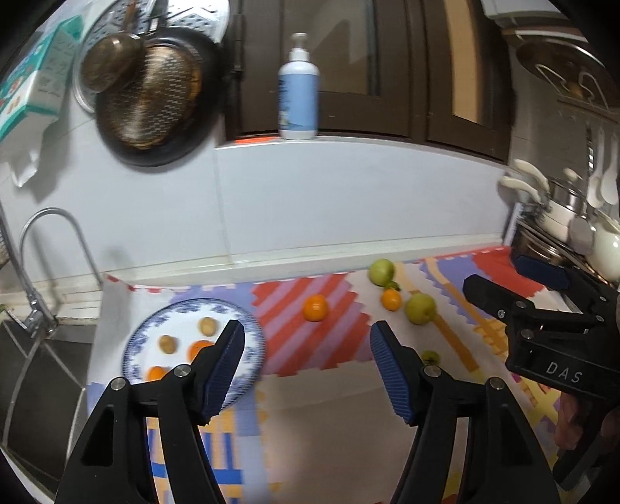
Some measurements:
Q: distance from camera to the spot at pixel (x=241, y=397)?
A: About 24.2 centimeters from the camera.
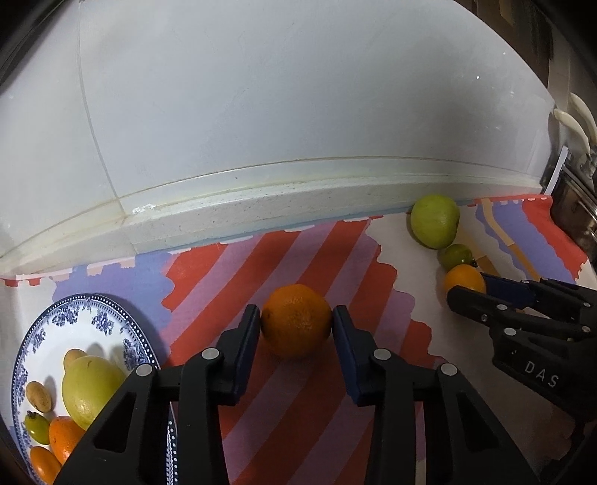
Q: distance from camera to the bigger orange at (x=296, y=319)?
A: About 10.5 centimeters from the camera.
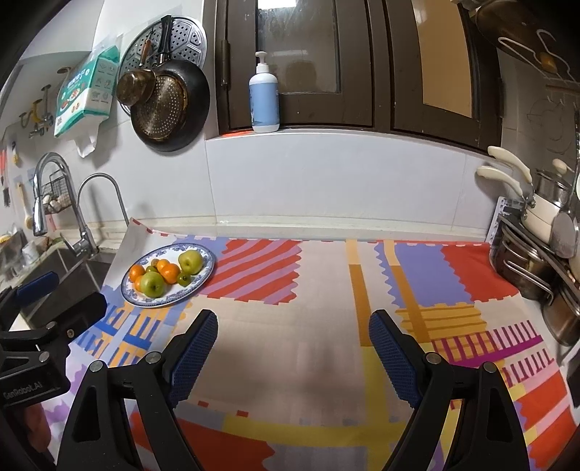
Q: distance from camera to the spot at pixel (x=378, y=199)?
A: About 45.2 centimeters from the camera.
